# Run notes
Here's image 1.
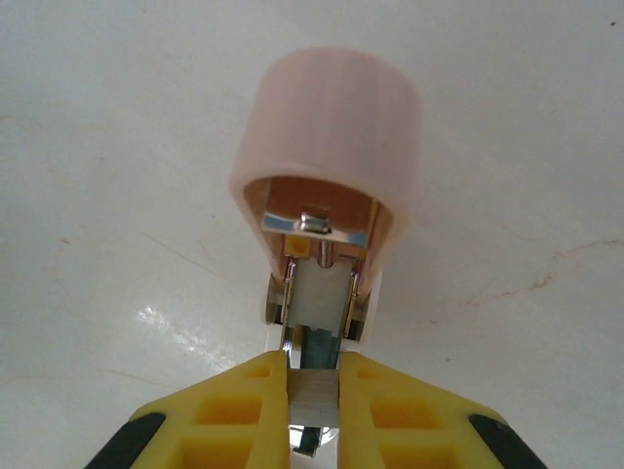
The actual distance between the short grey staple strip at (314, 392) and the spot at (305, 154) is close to 0.06m.
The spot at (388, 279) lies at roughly 0.11m from the camera.
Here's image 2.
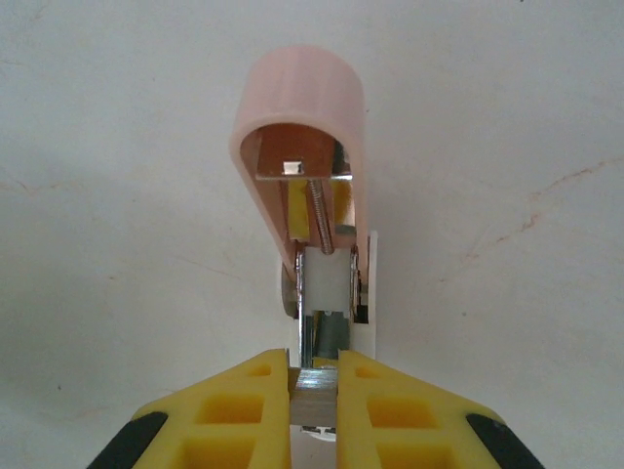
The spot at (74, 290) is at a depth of 0.14m.
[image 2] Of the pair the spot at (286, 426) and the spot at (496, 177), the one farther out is the spot at (496, 177).
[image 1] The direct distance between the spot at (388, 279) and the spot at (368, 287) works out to 0.03m.
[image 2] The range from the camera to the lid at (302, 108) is 0.06m.
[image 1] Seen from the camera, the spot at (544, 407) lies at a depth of 0.11m.
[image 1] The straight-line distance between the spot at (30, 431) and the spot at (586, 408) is 0.18m.
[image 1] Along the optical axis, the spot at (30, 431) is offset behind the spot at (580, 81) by 0.04m.
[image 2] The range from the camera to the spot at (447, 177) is 0.12m.
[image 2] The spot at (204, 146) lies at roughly 0.13m from the camera.
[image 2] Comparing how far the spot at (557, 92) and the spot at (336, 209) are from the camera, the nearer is the spot at (336, 209).
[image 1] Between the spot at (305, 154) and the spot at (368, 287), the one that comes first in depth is the spot at (305, 154).
